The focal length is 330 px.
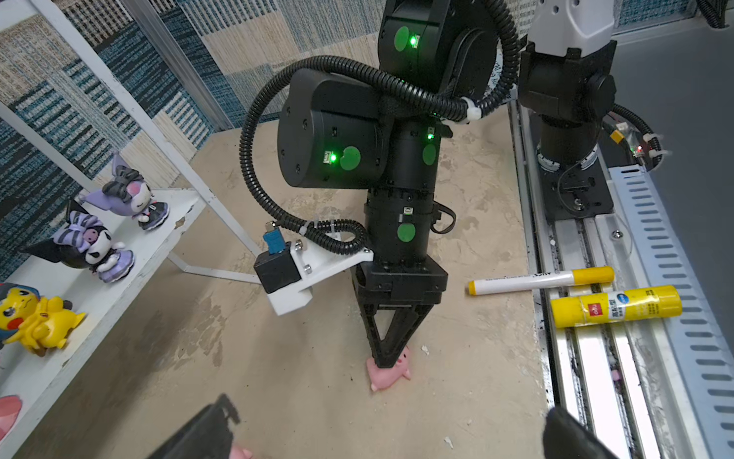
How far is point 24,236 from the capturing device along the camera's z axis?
1.854 ft

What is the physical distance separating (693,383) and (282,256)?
0.337 meters

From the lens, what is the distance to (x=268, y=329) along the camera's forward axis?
16.72 inches

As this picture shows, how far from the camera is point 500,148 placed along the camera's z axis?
486 millimetres

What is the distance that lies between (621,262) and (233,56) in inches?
32.55

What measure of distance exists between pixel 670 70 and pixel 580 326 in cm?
41.5

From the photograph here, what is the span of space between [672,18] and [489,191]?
45.1 cm

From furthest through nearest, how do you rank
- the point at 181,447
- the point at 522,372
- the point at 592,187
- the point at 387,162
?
the point at 592,187 → the point at 522,372 → the point at 387,162 → the point at 181,447

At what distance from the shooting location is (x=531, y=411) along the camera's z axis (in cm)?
27.4

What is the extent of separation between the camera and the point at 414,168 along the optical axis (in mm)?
246

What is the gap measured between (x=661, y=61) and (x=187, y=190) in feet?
2.200

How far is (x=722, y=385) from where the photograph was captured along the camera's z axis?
0.238m

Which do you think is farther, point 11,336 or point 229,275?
point 229,275

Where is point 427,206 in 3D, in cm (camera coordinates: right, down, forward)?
(4.8, -1.7, 26.0)

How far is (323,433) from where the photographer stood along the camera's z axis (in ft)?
1.061

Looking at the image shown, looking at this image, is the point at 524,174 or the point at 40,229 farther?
the point at 40,229

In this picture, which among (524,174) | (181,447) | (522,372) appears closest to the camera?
(181,447)

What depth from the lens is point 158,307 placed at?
52.3cm

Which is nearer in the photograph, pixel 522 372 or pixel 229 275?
pixel 522 372

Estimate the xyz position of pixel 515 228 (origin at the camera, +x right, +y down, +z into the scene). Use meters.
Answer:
(0.181, -0.001, 0.391)

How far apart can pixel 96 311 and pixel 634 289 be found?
45.6 centimetres

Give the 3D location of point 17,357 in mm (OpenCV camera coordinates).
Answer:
(-277, 96, 280)

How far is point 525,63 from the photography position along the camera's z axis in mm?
341
